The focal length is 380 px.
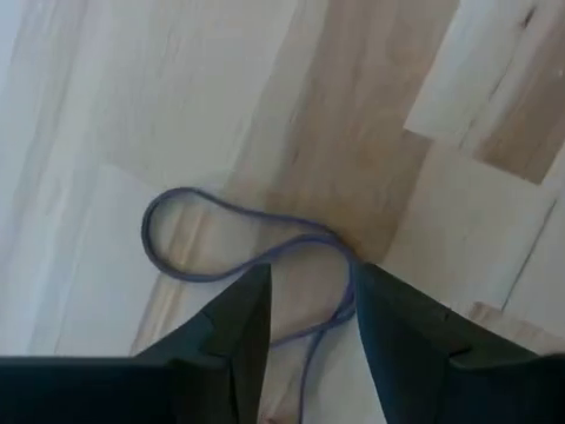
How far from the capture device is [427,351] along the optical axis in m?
0.06

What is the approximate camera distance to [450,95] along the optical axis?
0.11 meters

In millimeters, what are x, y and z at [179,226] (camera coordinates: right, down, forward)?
(-35, 5, 131)

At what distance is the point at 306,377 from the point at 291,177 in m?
0.07

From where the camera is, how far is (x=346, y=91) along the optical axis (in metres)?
0.12

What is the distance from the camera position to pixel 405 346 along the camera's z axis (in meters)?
0.07

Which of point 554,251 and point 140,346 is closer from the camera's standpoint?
point 554,251

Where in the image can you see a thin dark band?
(239, 253)

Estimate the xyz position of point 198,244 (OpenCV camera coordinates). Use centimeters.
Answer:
(-2.9, 1.1, 13.1)

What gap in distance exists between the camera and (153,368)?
3.4 cm

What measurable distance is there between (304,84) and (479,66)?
52 mm

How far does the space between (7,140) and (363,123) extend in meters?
0.12

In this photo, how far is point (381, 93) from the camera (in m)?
0.12

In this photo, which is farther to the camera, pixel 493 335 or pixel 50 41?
pixel 50 41

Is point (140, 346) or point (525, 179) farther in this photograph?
point (140, 346)

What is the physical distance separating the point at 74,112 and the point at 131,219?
42 millimetres

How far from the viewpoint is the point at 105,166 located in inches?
5.20

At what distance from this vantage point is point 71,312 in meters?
0.14
